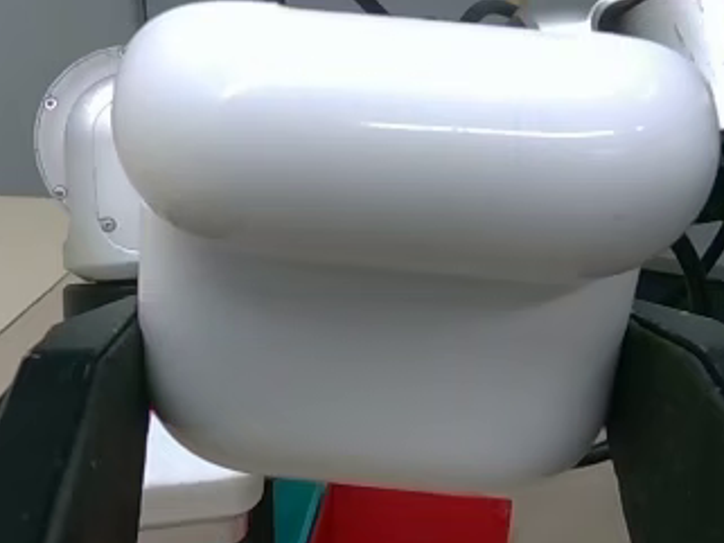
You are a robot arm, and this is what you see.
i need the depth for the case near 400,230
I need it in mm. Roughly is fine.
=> 76
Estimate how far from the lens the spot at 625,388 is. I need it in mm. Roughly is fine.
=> 96
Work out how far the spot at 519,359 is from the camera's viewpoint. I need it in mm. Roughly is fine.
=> 89
